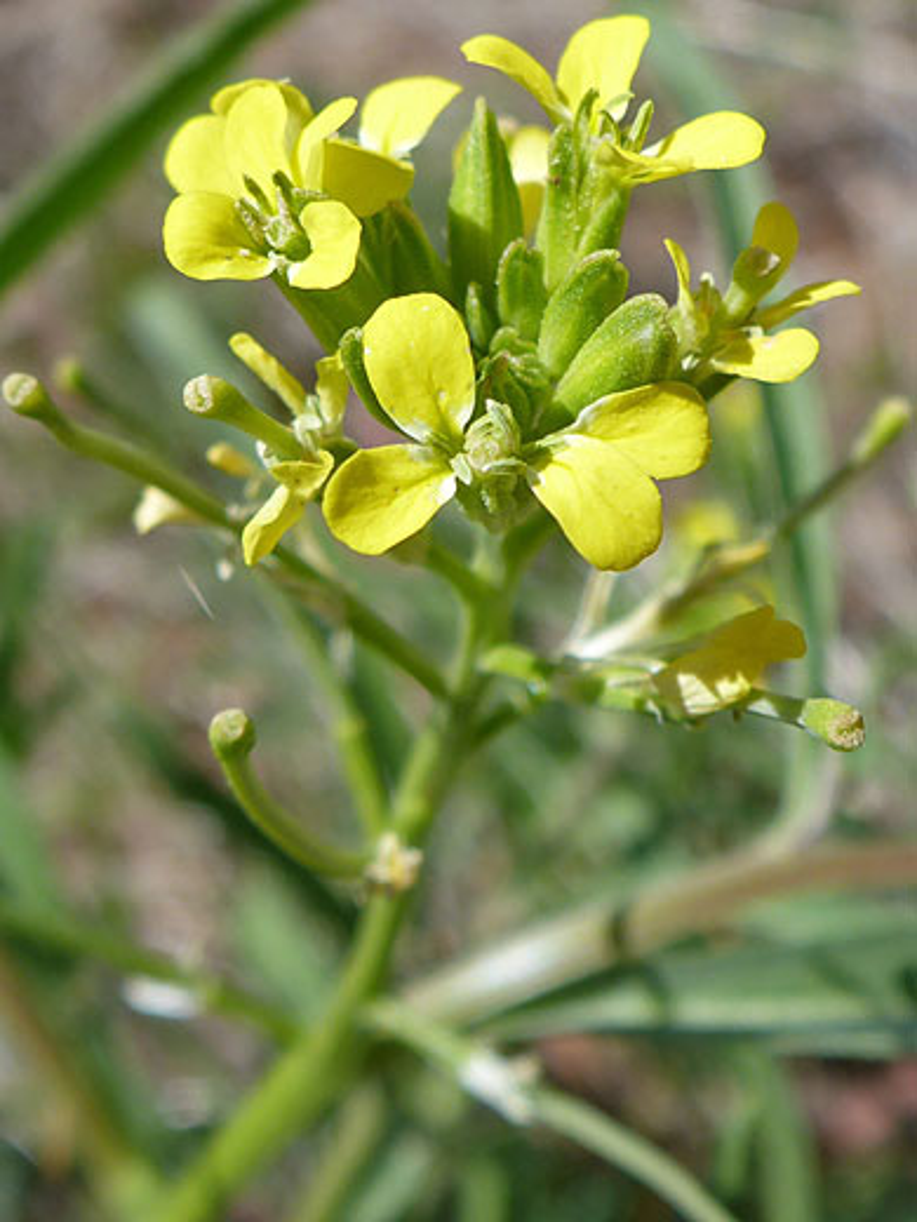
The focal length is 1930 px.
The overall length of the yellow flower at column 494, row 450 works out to 0.011m.
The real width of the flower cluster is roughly 0.023m.
